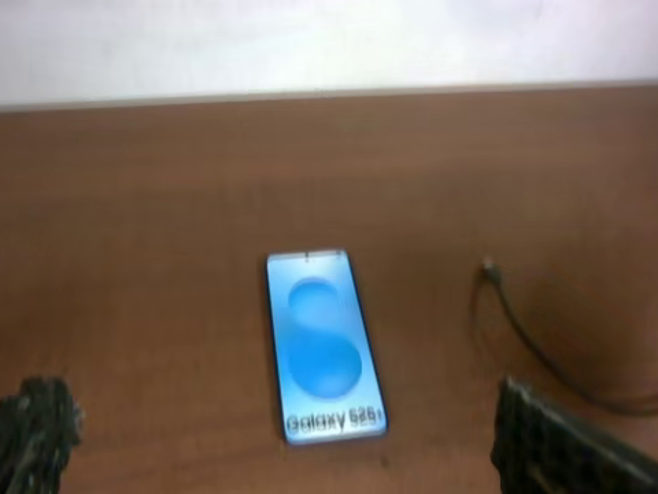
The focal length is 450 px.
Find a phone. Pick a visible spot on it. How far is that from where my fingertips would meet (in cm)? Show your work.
Where the fingertips would meet: pixel (288, 405), depth ≈ 9.5 cm
Phone: pixel (326, 375), depth ≈ 33.3 cm
Forward = object depth - fingertip depth = 33.3 - 9.5 = 23.8 cm
Right of the fingertips ≈ 2.7 cm
Down from the fingertips ≈ 6.1 cm
Straight-line distance = √(forward² + right² + down²) = √(23.8² + 2.7² + 6.1²) = 24.7 cm
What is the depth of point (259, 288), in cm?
38.4
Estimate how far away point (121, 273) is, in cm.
38.5
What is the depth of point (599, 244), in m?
0.43
